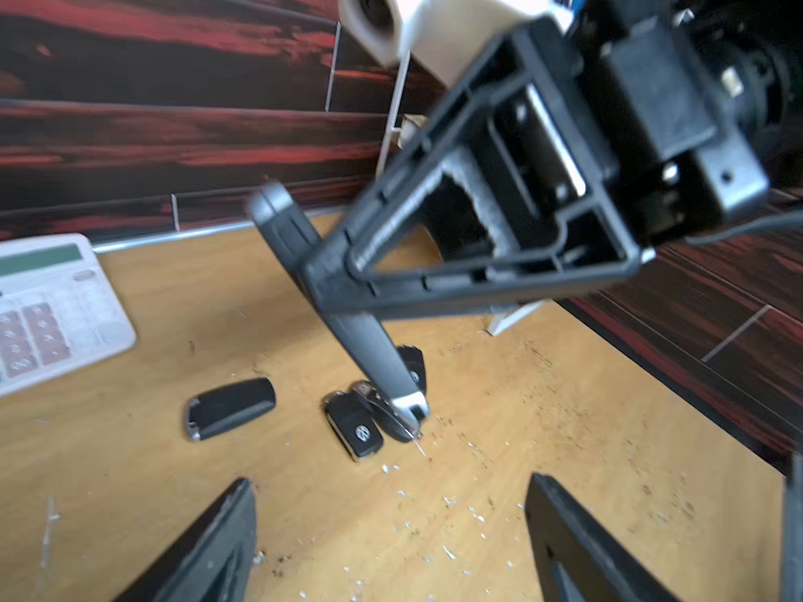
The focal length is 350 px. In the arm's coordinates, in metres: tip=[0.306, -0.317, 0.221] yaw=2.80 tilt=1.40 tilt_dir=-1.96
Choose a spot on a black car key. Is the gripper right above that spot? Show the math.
Black car key: pixel (348, 416)
Where the gripper would land: below the picture
Error right in the picture ≈ 0.012 m
Error up in the picture ≈ 0.154 m
Picture right, in the arm's axes = (cos(yaw), sin(yaw)) = (cos(2.80), sin(2.80)) = (-0.942, 0.335)
Picture up, in the arm's axes = (-sin(yaw), cos(yaw)) = (-0.335, -0.942)
Move = error right × picture right + error up × picture up = 0.012 × (-0.942, 0.335) + 0.154 × (-0.335, -0.942) = (-0.063, -0.141) m
Goal = tip + move = (0.306, -0.317) + (-0.063, -0.141) = (0.243, -0.458) m
Distance to move = √((-0.063)² + (-0.141)²) = 0.154 m
Lined up (within 0.02 m)? 0.154 ≥ 0.02, so no
